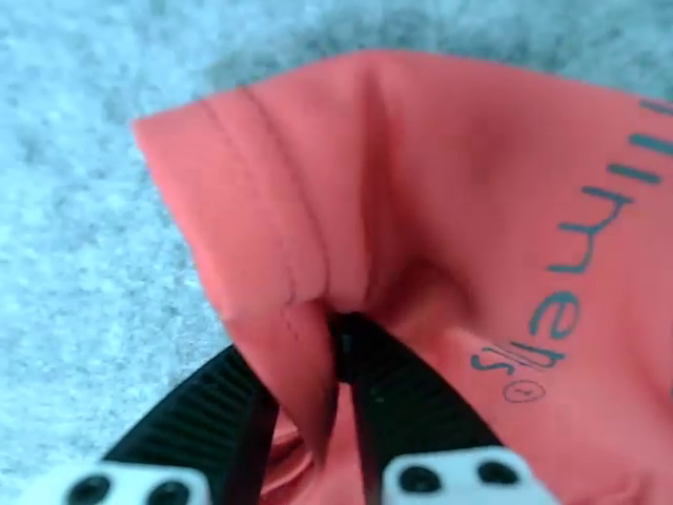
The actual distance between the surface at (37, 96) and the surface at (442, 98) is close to 7.3 centimetres.
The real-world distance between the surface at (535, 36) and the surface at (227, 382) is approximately 8.9 centimetres.
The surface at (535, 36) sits 8.6 centimetres from the camera.
